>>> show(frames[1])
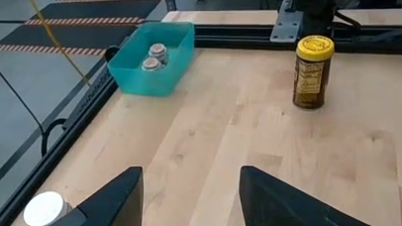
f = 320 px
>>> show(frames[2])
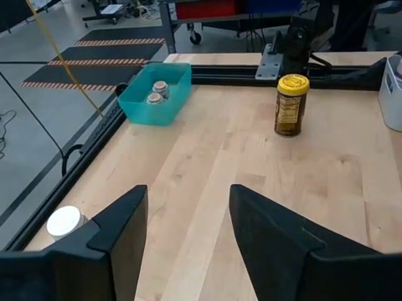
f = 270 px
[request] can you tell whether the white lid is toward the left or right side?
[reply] left
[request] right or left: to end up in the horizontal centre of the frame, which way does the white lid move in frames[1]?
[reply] right
